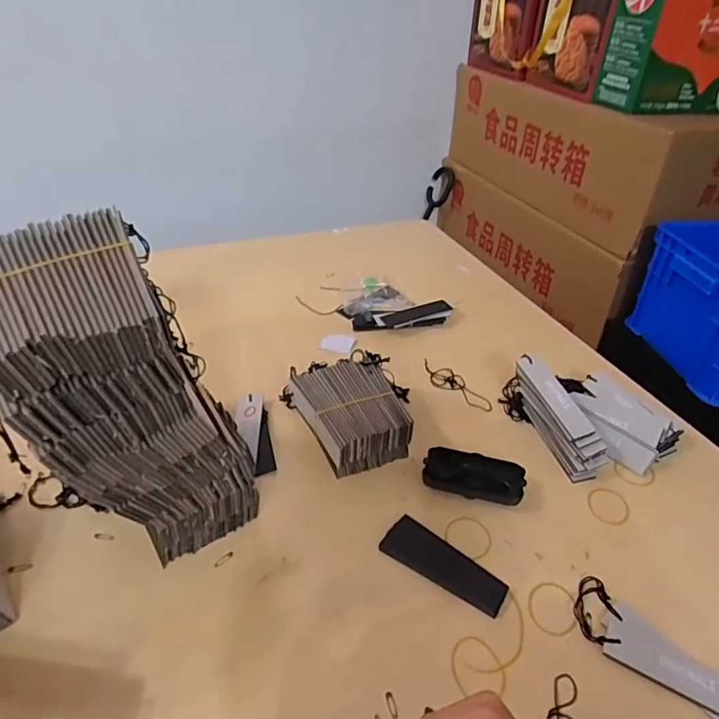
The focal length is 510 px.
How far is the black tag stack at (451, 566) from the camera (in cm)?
49.7
